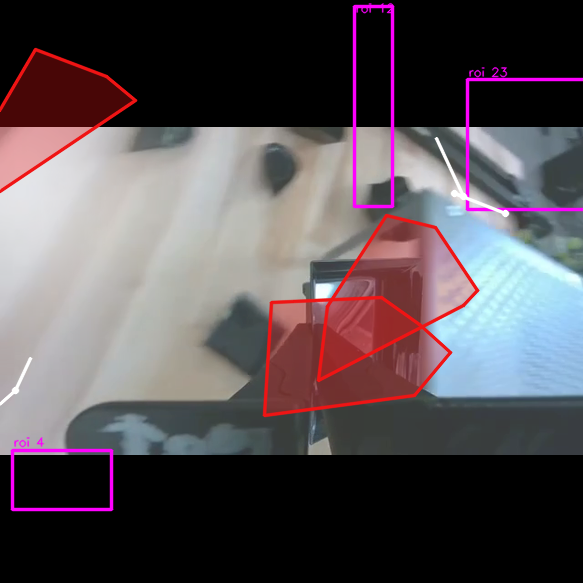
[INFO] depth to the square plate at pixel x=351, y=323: 12.6 centimetres
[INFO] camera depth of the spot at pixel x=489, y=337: 21.0 centimetres
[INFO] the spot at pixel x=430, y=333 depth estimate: 18.7 centimetres
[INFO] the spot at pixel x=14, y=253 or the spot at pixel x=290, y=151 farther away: the spot at pixel x=290, y=151
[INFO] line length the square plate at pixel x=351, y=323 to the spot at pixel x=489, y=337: 14.6 centimetres
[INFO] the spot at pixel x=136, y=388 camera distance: 23.8 centimetres
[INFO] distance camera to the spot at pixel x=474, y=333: 20.4 centimetres
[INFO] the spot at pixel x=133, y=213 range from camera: 27.4 centimetres
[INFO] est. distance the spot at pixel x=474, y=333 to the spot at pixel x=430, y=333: 4.3 centimetres
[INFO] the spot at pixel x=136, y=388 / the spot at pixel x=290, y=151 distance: 30.9 centimetres
